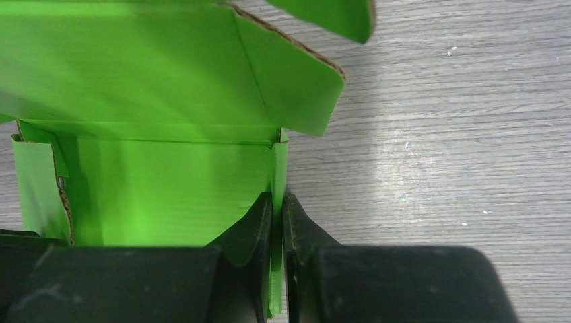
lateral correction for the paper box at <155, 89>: Left
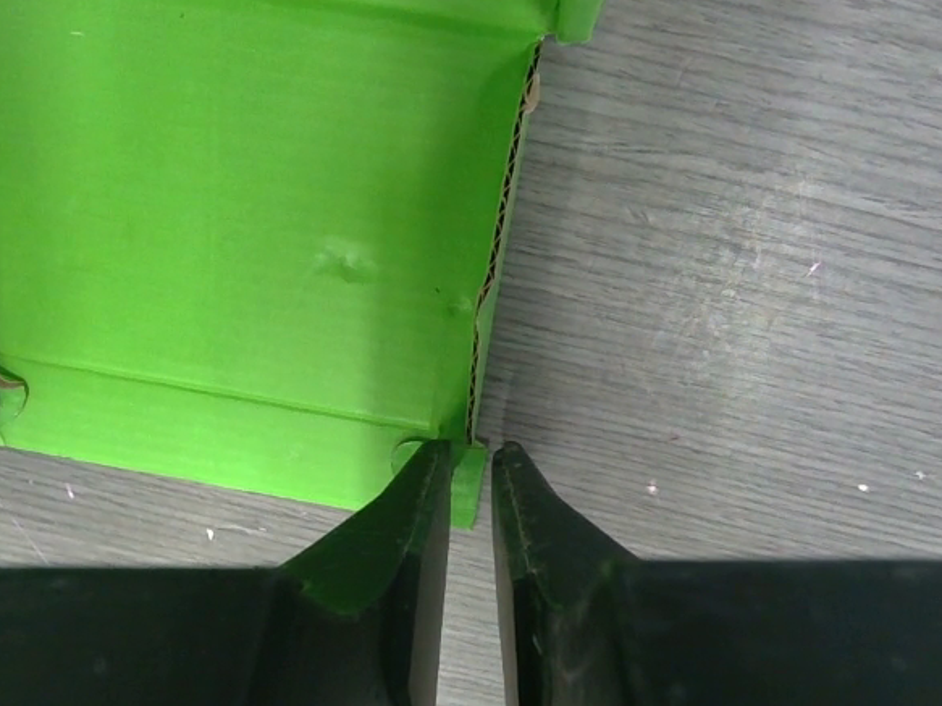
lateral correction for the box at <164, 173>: Left
